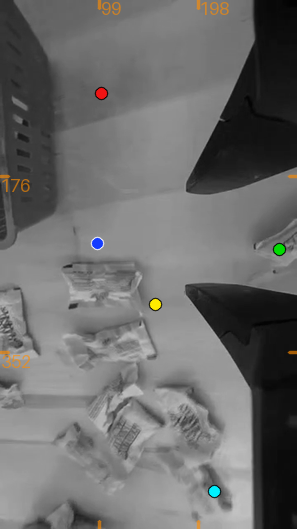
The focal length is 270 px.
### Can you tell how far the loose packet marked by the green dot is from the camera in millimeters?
141 mm

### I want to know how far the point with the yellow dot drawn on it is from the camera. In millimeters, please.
166 mm

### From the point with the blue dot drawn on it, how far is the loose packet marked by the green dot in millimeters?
105 mm

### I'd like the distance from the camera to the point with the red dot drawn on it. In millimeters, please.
148 mm

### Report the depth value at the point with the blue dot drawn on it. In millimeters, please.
167 mm

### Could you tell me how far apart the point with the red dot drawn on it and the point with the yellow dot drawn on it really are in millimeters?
125 mm

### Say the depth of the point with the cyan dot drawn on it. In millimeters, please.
179 mm

